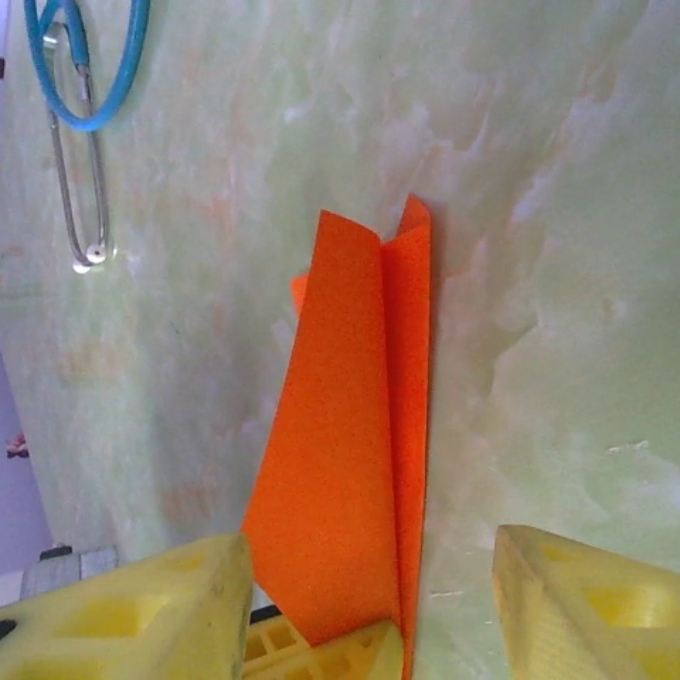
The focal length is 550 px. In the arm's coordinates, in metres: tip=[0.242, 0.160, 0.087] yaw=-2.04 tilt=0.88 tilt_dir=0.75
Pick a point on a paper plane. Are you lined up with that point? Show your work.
Paper plane: pixel (344, 454)
Spot straight below the gripper: (591, 446)
Gap right in the picture ≈ -0.060 m
Gap up in the picture ≈ -0.009 m
Picture right, in the arm's axes = (cos(yaw), sin(yaw)) = (cos(-2.04), sin(-2.04)) = (-0.452, -0.892)
Picture up, in the arm's axes = (-sin(yaw), cos(yaw)) = (0.892, -0.452)
Move = gap right × picture right + gap up × picture up = -0.060 × (-0.452, -0.892) + (-0.009) × (0.892, -0.452) = (0.019, 0.058) m
Goal = tip + move = (0.242, 0.160) + (0.019, 0.058) = (0.261, 0.218) m
Distance to move = √(0.019² + 0.058²) = 0.061 m
Lined up (within 0.02 m)? 0.061 ≥ 0.02, so no
